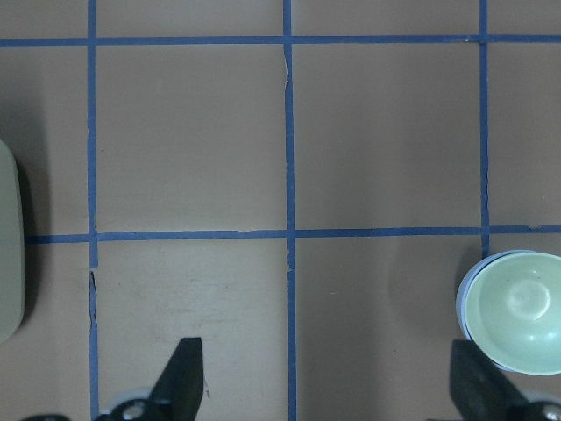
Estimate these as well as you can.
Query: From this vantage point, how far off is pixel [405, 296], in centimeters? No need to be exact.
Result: ~50 centimeters
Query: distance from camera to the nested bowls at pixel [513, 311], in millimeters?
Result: ~487 millimeters
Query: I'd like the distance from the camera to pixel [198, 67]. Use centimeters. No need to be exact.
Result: ~50 centimeters
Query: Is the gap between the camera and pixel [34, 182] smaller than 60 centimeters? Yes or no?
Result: yes
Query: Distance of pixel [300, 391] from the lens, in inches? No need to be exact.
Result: ~20 inches
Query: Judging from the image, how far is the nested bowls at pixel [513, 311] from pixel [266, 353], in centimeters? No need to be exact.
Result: ~30 centimeters
